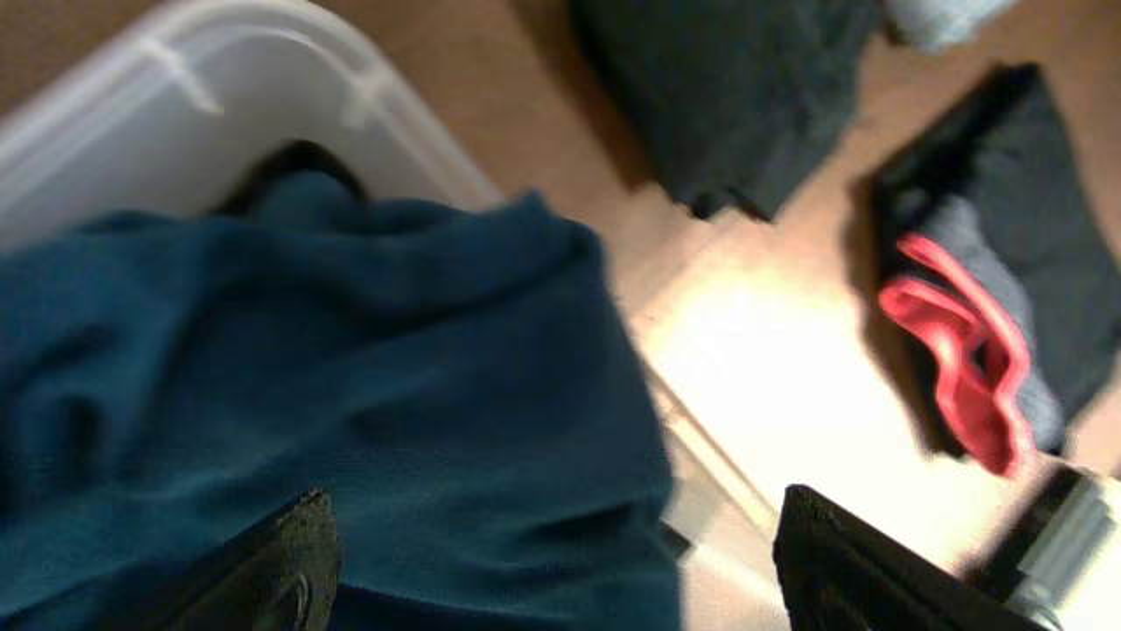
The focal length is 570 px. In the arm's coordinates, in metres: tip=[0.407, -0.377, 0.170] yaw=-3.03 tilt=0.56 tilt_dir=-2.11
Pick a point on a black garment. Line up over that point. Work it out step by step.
Black garment: at (726, 70)
Where the gripper would land: (422, 382)
Error right in the image ≈ 0.135 m
Error up in the image ≈ 0.148 m
Image right, in the arm's axes = (cos(yaw), sin(yaw)) = (cos(-3.03), sin(-3.03)) = (-0.994, -0.111)
Image up, in the arm's axes = (-sin(yaw), cos(yaw)) = (0.111, -0.994)
Move = error right · image right + error up · image up = 0.135 · (-0.994, -0.111) + 0.148 · (0.111, -0.994) = (-0.118, -0.162) m
Target = tip + move = (0.407, -0.377) + (-0.118, -0.162) = (0.289, -0.539) m
Length of the move = √((-0.118)² + (-0.162)²) = 0.200 m
Lined up before the move (within 0.02 m)? 0.200 ≥ 0.02, so no
